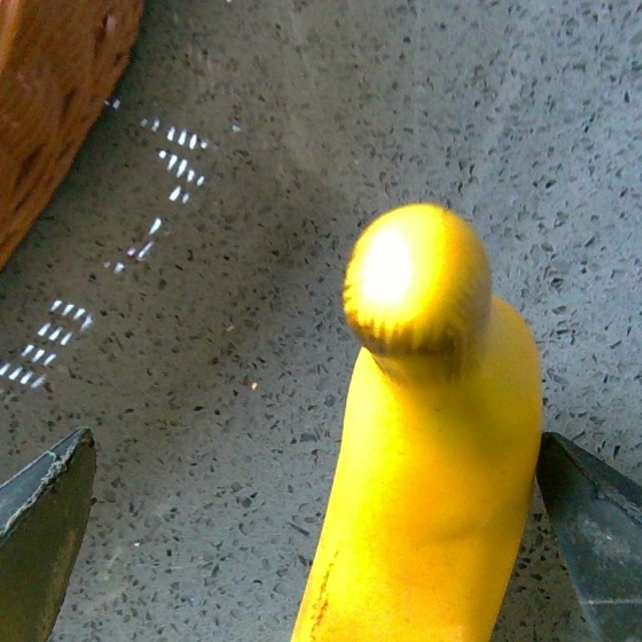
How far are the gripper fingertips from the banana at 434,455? around 2.7 centimetres
